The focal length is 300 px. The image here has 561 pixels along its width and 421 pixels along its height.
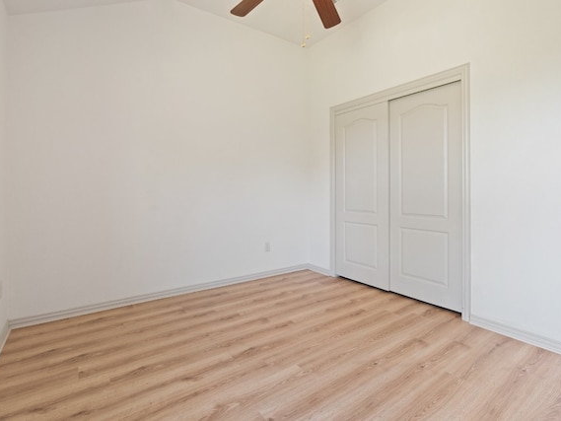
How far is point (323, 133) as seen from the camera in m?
3.87

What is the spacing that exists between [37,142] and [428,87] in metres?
3.36

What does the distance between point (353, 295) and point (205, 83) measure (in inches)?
109

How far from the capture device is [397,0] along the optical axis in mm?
2900

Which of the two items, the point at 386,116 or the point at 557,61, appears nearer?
the point at 557,61

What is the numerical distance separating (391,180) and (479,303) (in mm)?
1332

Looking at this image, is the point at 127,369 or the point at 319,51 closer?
the point at 127,369

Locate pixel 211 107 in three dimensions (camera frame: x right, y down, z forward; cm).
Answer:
(-76, -114, 339)

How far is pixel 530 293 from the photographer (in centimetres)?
209

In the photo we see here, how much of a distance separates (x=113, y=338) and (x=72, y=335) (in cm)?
35

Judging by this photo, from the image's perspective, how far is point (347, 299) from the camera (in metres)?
3.02

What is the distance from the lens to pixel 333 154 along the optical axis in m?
3.73

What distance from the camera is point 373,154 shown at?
128 inches

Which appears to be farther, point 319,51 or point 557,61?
point 319,51

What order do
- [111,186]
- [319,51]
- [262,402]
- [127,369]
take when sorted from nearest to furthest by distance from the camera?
[262,402]
[127,369]
[111,186]
[319,51]

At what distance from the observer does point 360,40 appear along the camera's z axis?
3.29 m

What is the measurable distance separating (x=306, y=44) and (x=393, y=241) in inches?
109

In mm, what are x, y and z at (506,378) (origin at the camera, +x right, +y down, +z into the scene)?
(1285, 953, 1688)

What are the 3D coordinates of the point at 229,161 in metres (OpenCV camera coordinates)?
(-0.59, -0.57, 3.52)

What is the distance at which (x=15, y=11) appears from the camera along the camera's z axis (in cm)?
244

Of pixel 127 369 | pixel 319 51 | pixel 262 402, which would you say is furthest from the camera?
pixel 319 51

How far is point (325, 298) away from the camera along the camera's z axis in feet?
10.0

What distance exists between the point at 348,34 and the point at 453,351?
3310mm
